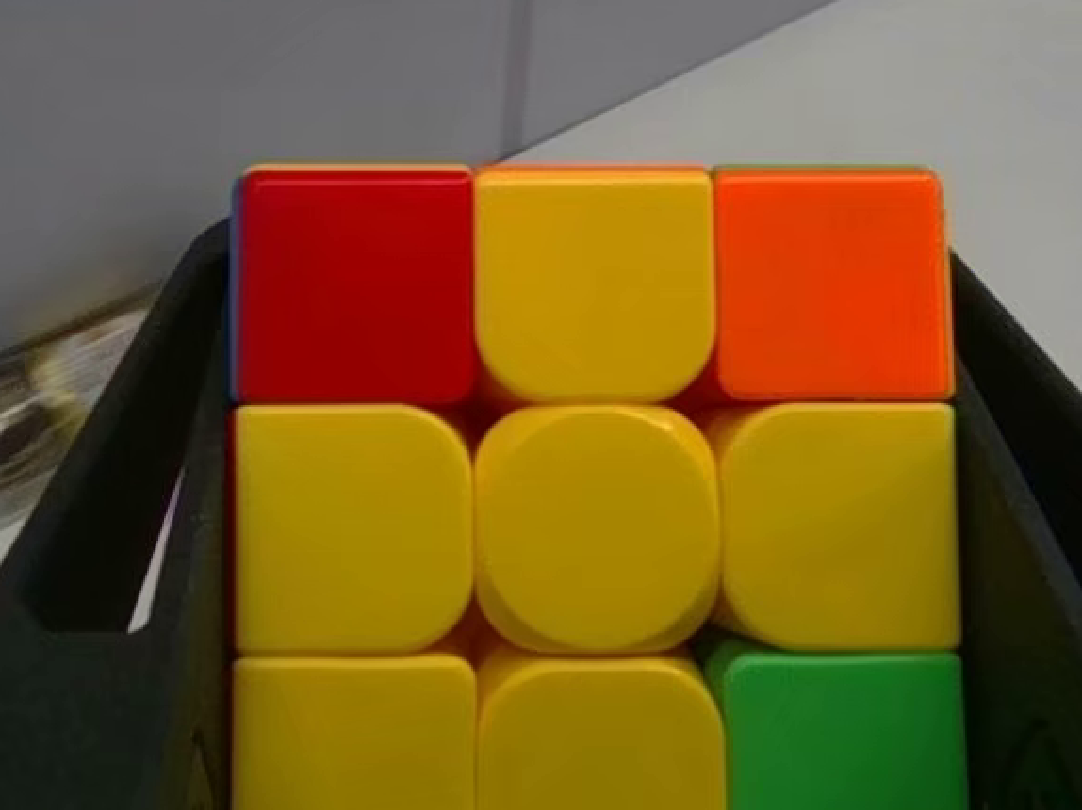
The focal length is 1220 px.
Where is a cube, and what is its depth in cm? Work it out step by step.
Pixel: (843, 724)
Endpoints: (728, 774), (963, 766)
Size in pixels = sqrt((963 - 728)^2 + (774 - 766)^2) = 235 px
Physical size: about 1.8 cm
Depth = focal length * physical size / size in pixels = 1220 * 1.8 / 235 = 9.3 cm
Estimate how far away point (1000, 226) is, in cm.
48.6
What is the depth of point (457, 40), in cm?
43.8
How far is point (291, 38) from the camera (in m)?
0.391
